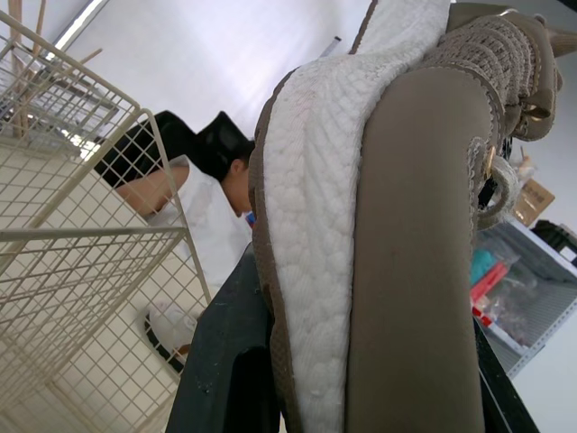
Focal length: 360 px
The distance between the lens and point [341, 85] is 2.7 in.
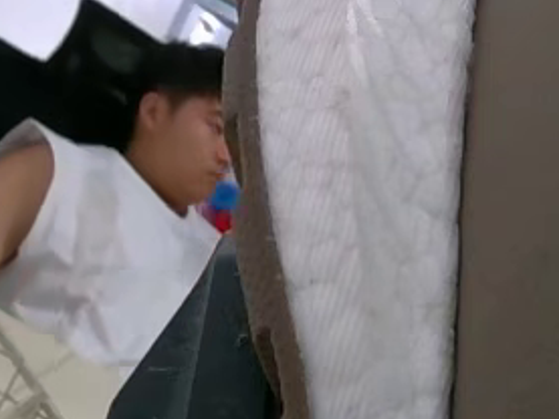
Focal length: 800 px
The distance between the lens and point [277, 137] is 2.5 in.
